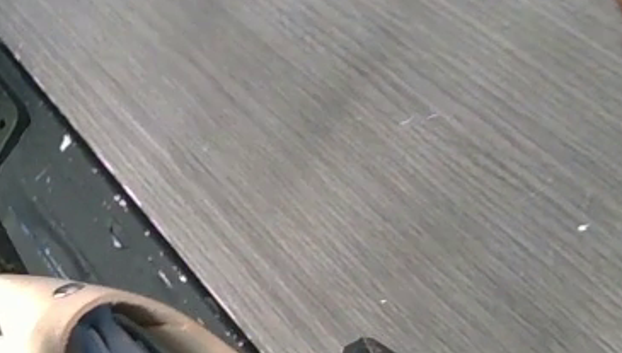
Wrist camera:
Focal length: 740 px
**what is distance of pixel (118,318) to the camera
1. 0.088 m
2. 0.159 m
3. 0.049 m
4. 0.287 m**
2

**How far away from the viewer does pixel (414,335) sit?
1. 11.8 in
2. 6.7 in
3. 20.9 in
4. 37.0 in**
1

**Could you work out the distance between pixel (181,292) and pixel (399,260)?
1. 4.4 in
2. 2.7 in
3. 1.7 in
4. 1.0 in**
1

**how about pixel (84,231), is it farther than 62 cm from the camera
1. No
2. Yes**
1

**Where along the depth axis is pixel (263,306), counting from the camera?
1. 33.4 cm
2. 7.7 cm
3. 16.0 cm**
1

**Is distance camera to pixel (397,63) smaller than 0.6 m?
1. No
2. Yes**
2

